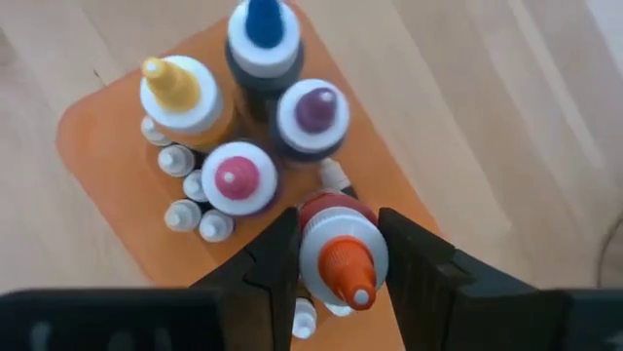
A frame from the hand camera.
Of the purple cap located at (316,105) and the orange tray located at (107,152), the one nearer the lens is the purple cap.
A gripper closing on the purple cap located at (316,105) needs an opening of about 1.5 centimeters.
